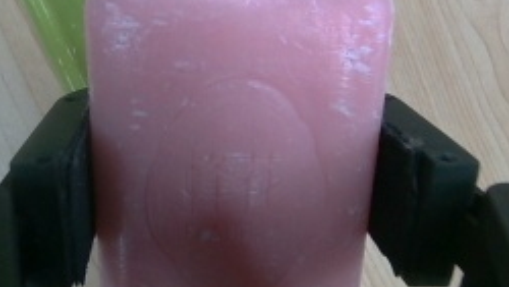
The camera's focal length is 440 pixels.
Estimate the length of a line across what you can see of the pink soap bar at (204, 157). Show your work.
Physical size ~ 4.9 cm
Edge pixels: (94, 157), (373, 157)
Size in pixels = 373 - 94 = 279 px
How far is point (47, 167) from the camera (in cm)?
6.8
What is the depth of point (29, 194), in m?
0.07
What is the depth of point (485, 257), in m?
0.07
